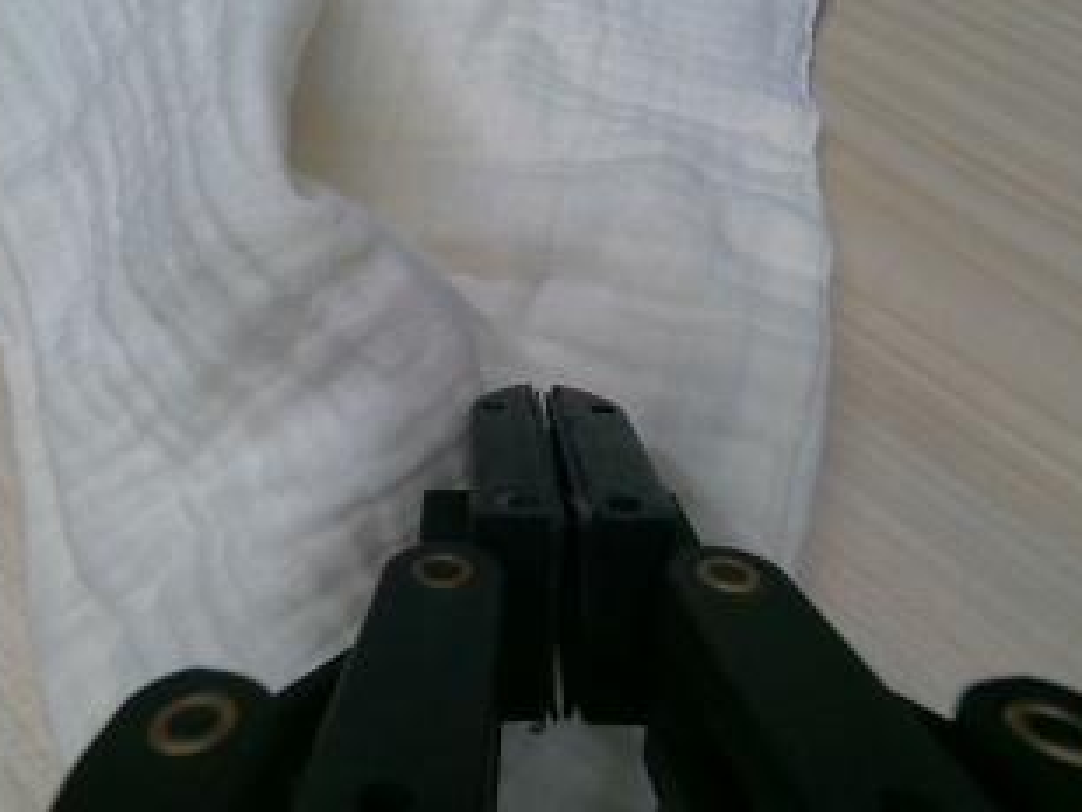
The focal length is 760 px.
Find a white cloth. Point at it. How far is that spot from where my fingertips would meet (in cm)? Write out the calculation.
Where the fingertips would meet: pixel (524, 450), depth ~ 11.2 cm
White cloth: pixel (222, 313), depth ~ 10.6 cm
Forward = object depth - fingertip depth = 10.6 - 11.2 = -0.6 cm
Right of the fingertips ~ -4.3 cm
Down from the fingertips ~ -2.0 cm
Total distance = sqrt(forward**2 + right**2 + down**2) = sqrt((-0.6)**2 + (-4.3)**2 + (-2.0)**2) = 4.8 cm
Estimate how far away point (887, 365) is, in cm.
12.8
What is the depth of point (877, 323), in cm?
13.1
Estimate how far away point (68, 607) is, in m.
0.093
